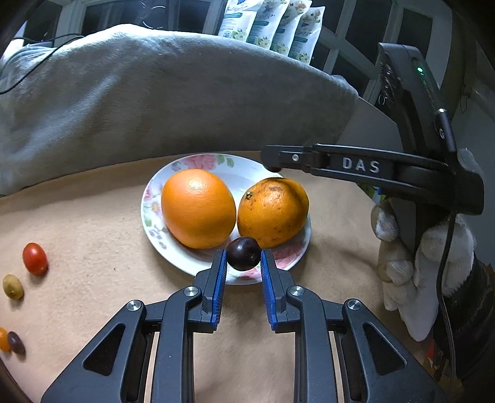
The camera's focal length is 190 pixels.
the flowered white plate-the small dark purple fruit closer to camera: The small dark purple fruit
camera range to the duller speckled orange at (272, 211): 15.4 cm
distance from camera to the grey blanket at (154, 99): 17.4 cm
object width the small dark purple fruit: 2.2 cm
estimated depth of the smooth bright orange at (198, 208): 14.2 cm
